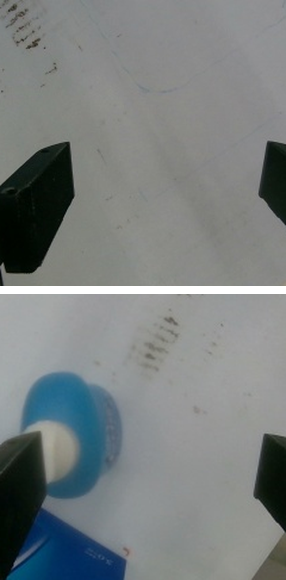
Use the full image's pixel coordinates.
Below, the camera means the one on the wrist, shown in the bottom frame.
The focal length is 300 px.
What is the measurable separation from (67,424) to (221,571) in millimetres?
289

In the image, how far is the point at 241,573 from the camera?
35.6 centimetres

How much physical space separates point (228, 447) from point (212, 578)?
0.518ft

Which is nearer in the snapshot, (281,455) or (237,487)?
(281,455)

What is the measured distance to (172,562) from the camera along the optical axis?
0.355 metres

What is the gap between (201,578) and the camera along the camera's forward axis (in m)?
0.356

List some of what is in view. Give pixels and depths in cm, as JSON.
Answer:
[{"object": "blue box", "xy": [59, 562], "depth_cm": 27.2}, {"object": "bottle", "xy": [72, 441], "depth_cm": 15.8}]

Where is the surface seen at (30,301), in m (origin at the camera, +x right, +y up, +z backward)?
(-0.130, 0.157, -0.332)

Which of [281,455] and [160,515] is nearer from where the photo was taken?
[281,455]

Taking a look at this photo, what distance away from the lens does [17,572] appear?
23.0cm

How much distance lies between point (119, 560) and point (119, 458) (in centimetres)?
11.9

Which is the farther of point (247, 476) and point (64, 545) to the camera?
point (247, 476)

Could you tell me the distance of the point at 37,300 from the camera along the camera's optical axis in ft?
1.089

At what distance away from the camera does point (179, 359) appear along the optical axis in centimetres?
33.7

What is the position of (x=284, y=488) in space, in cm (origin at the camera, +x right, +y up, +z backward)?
(4.3, -1.6, -9.4)

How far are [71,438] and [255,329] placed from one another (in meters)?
0.268

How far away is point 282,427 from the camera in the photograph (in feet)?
1.126

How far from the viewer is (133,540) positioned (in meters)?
0.353
